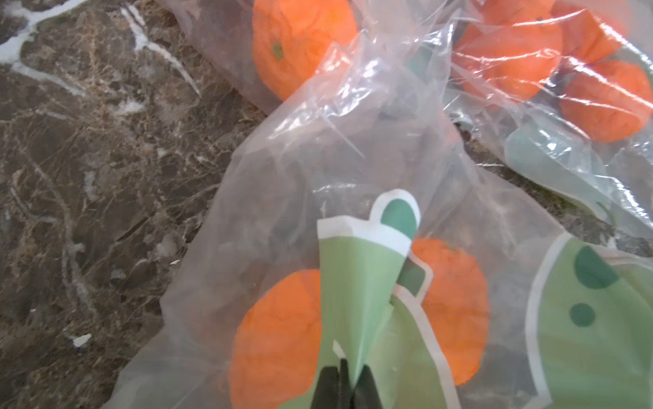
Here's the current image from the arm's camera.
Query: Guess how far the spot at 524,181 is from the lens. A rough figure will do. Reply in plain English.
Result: Somewhere near 11in.
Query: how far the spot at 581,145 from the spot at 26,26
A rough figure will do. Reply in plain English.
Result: approx 14in
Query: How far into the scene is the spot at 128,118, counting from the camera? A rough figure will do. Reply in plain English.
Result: Roughly 8in from the viewpoint.
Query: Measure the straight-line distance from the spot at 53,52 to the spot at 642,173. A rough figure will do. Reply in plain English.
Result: That's roughly 15in.
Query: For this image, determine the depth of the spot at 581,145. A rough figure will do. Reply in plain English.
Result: Around 9in.
